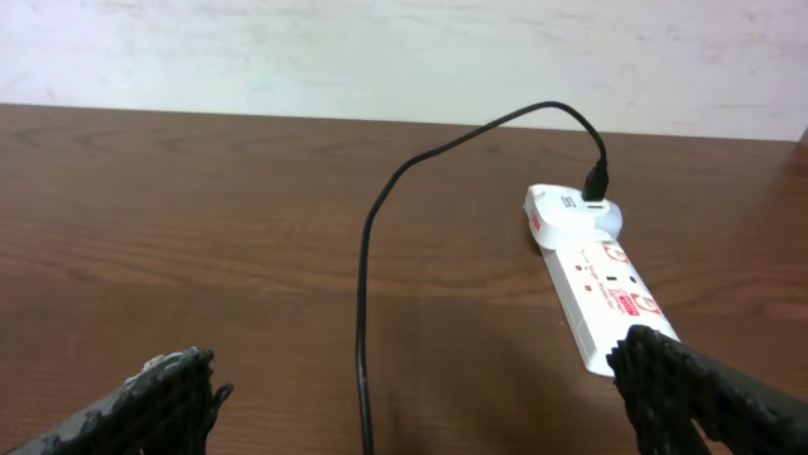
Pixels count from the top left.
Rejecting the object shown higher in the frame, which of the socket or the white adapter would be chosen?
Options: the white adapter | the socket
the socket

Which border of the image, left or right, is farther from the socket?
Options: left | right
left

